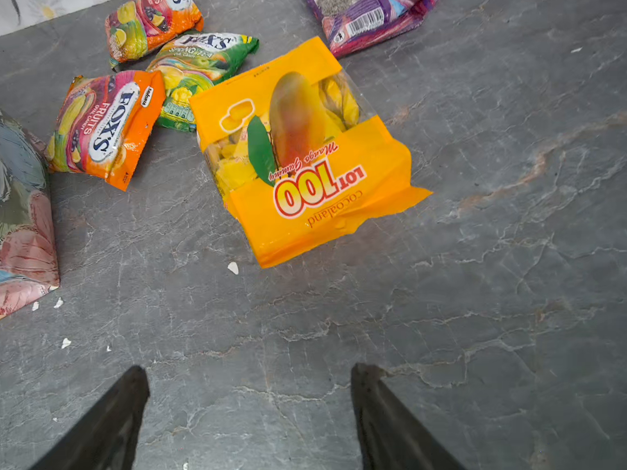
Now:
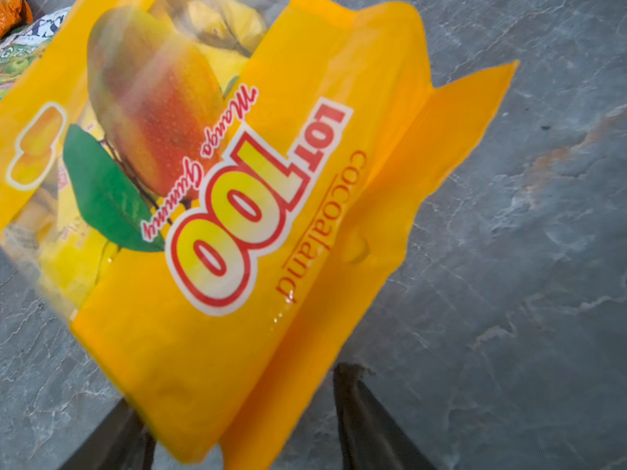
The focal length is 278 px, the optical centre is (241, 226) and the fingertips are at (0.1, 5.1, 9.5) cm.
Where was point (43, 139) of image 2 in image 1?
[239, 113]
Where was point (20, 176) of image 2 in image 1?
[225, 125]
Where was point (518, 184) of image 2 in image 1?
[455, 205]
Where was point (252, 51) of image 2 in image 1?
[345, 129]
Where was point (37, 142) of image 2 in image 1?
[236, 114]
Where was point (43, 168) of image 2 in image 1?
[236, 126]
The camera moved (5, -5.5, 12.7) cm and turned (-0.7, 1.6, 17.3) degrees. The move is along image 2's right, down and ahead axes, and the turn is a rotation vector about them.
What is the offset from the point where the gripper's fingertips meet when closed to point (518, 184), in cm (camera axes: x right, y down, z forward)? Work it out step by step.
Match in image 1: (455, 205)
Lens distortion: small
Without the rotation = (455, 205) rotated by (0.7, -1.6, -17.3) degrees = (427, 142)
Disparity in x = 427 - 518 = -91 px
Pixels from centre = 427 - 241 = 186 px
Depth = (focal length · move right - pixels from centre · move ahead) / disparity = (278 · 5 - 186 · 12.7) / (-91) = (1390 - 2362.2) / (-91) = -972.2 / (-91) = 10.7 cm
Right of the camera = (x - centre x) · depth / focal length = (518 - 241) · 10.7 / 278 = 10.7 cm
Down from the camera = (y - centre y) · depth / focal length = (184 - 226) · 10.7 / 278 = -1.6 cm
Offset = (right, down, depth) - fingertips = (10.7, -1.6, 10.7) - (0.1, 5.1, 9.5) = (10.6, -6.7, 1.2) cm
Would closing now pinch that exact spot? no
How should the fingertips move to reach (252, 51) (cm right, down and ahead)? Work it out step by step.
Match in image 1: (345, 129)
Lens distortion: small, but non-square pixels can throw off triangulation
Estimated depth ≈ 8.3 cm
Right of the camera ≈ 0.3 cm
Down from the camera ≈ -4.9 cm
Offset = (right, down, depth) - fingertips = (0.3, -4.9, 8.3) - (0.1, 5.1, 9.5) = (0.2, -10.0, -1.2) cm
Would closing now pinch that exact spot? no
